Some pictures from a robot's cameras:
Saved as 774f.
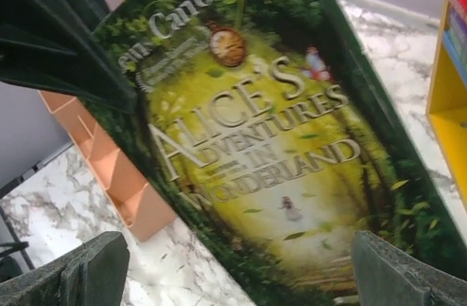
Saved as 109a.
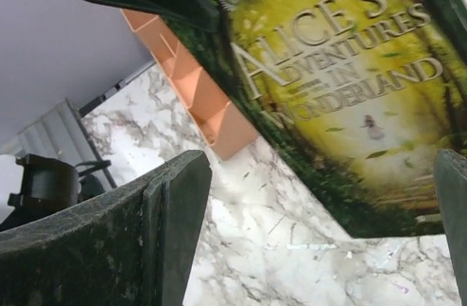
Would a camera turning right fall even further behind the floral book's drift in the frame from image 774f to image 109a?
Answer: no
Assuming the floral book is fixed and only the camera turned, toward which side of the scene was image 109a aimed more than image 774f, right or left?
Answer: left
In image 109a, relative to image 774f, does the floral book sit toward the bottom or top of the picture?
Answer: top
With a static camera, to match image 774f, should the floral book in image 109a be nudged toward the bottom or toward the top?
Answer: toward the bottom
